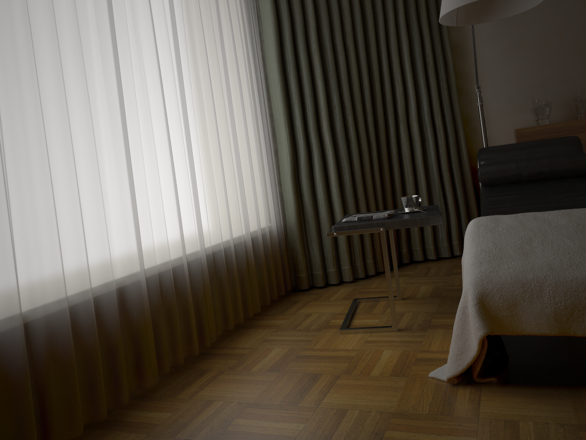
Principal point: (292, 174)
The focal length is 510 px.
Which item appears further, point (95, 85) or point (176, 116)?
point (176, 116)

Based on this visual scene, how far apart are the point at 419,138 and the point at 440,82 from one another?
1.58 ft

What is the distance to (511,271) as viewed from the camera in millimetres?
1714

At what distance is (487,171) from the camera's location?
2925 millimetres

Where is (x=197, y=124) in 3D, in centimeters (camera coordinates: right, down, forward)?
(-49, -26, 261)

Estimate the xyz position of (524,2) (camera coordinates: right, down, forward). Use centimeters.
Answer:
(108, -81, 236)

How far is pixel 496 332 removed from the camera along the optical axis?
5.48 ft

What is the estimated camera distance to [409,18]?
3.80m

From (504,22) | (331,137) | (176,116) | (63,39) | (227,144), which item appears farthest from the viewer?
(504,22)

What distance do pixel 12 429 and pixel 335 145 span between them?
250 centimetres

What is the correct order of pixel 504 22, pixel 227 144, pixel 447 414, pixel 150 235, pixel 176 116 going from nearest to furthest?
pixel 447 414 < pixel 150 235 < pixel 176 116 < pixel 227 144 < pixel 504 22

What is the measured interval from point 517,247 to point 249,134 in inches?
68.8

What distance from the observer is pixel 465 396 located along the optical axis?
1.66 meters

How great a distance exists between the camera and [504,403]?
1587mm

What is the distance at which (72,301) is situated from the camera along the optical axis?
1.75 meters

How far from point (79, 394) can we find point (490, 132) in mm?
3441

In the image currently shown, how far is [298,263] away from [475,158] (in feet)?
5.77

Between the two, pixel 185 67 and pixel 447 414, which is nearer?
pixel 447 414

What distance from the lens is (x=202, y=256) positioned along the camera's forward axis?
245cm

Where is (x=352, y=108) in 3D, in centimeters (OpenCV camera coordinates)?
(41, -46, 353)

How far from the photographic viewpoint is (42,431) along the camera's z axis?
5.28 ft

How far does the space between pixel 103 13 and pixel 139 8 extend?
0.29 m

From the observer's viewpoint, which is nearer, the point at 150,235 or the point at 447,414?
the point at 447,414
